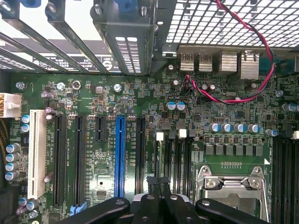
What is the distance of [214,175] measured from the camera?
0.626 ft

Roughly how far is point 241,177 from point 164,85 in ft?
0.412

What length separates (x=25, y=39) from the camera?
0.107 metres

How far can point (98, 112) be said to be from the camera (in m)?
0.192

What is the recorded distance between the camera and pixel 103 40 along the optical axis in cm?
10.3

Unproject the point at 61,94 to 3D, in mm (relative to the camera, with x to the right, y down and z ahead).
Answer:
(-92, -21, 192)

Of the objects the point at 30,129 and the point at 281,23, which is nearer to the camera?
the point at 281,23

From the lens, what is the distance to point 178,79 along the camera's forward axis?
19.4 cm

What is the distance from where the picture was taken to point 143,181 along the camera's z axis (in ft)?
0.628

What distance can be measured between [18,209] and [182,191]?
0.164 metres

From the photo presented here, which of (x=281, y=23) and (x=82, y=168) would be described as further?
(x=82, y=168)

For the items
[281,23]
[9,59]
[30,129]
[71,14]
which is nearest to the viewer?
[71,14]

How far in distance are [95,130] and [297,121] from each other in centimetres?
21.6

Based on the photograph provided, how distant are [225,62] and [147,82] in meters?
0.078

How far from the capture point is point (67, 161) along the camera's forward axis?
190 mm

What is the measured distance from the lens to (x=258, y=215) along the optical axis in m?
0.192

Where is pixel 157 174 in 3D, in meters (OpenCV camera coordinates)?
(0.008, 0.062, 0.190)

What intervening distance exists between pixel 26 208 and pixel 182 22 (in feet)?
0.729

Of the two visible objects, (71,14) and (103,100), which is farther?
(103,100)

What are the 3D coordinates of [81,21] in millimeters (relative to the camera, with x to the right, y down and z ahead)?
(-32, -45, 87)

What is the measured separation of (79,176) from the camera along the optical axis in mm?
185

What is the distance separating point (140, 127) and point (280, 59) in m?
0.156

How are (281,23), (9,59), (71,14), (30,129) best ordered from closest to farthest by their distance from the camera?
(71,14) → (281,23) → (9,59) → (30,129)
